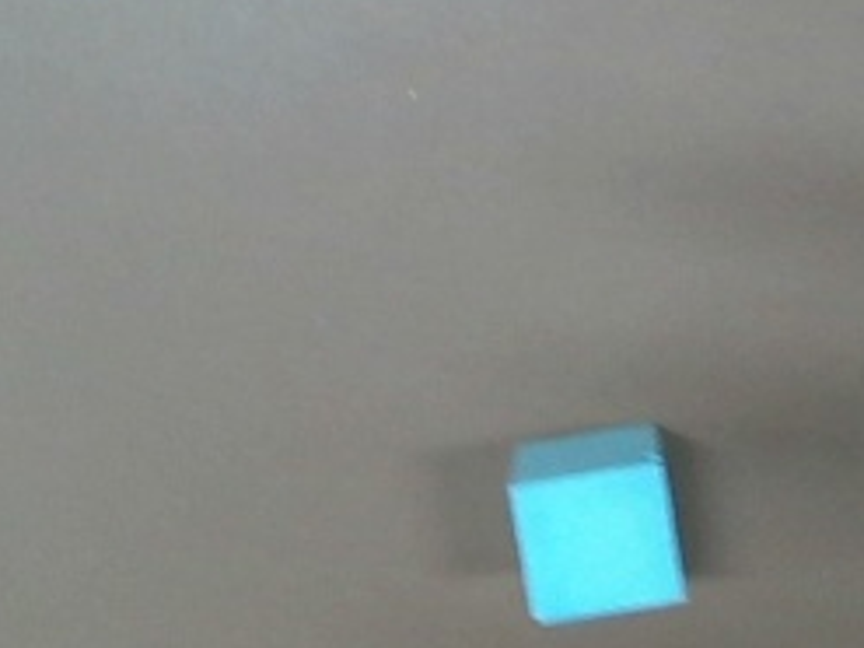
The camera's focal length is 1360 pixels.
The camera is 583 mm above the table.
